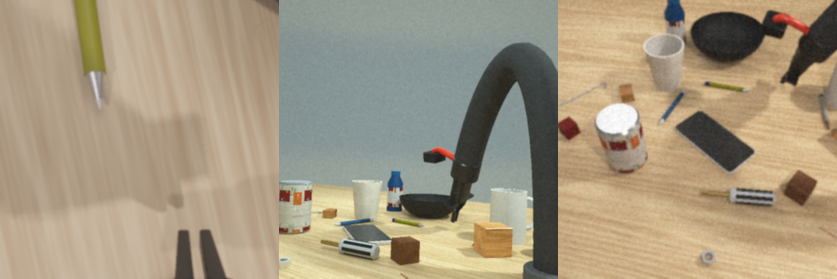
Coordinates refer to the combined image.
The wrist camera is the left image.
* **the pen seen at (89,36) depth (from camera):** 0.156 meters
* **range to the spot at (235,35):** 0.178 meters
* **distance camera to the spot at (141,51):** 0.170 meters
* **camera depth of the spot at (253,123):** 0.175 meters
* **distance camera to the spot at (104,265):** 0.159 meters
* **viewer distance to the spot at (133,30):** 0.170 meters
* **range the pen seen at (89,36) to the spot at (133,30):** 0.025 meters
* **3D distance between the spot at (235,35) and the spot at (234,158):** 0.065 meters
